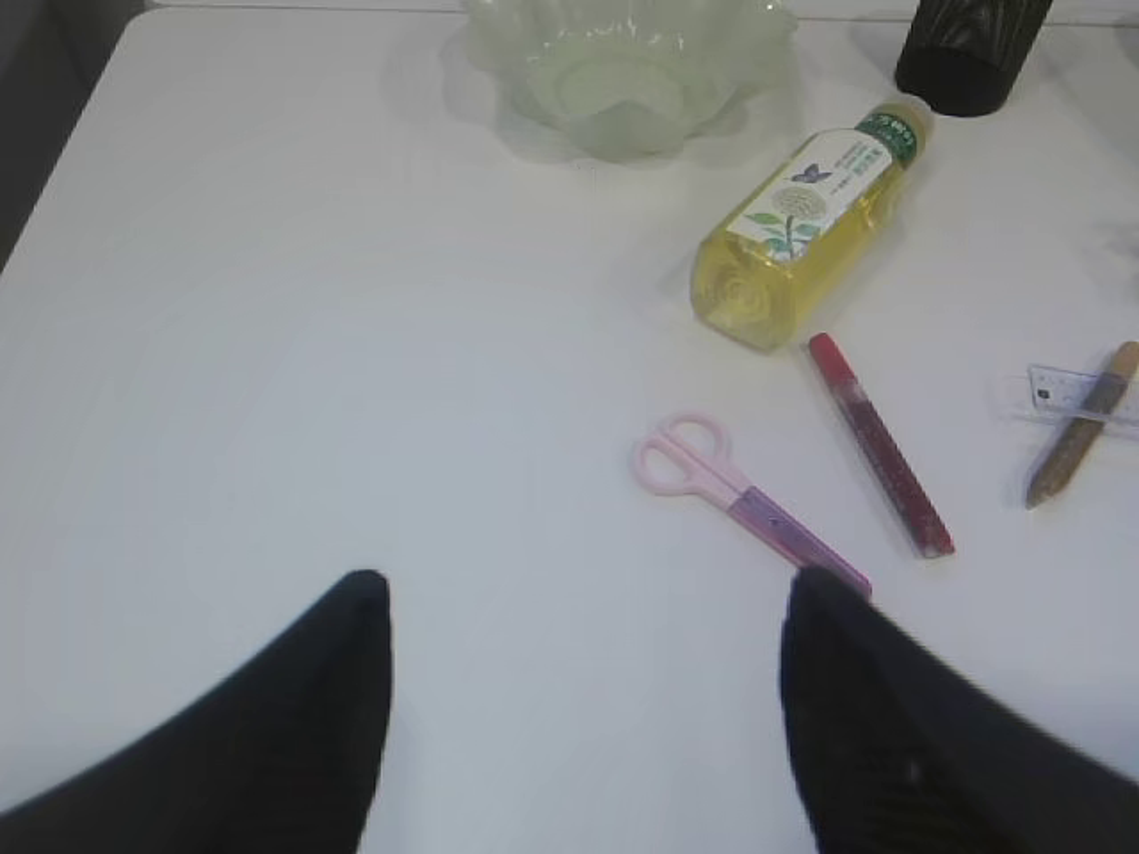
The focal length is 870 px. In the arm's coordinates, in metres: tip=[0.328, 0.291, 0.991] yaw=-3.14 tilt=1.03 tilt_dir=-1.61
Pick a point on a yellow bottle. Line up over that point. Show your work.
Yellow bottle: pixel (801, 212)
Spot straight below the gripper: below the picture
Gap right in the picture: about 0.123 m
Gap up in the picture: about 0.300 m
Picture right, in the arm's axes = (cos(yaw), sin(yaw)) = (cos(-3.14), sin(-3.14)) = (-1.000, -0.002)
Picture up, in the arm's axes = (-sin(yaw), cos(yaw)) = (0.002, -1.000)
Move = gap right * picture right + gap up * picture up = 0.123 * (-1.000, -0.002) + 0.300 * (0.002, -1.000) = (-0.122, -0.300) m
Goal = tip + move = (0.328, 0.291) + (-0.122, -0.300) = (0.206, -0.009) m
Distance to move = sqrt((-0.122)^2 + (-0.300)^2) = 0.324 m
Lined up before the move (within 0.02 m)? 0.324 >= 0.02, so no
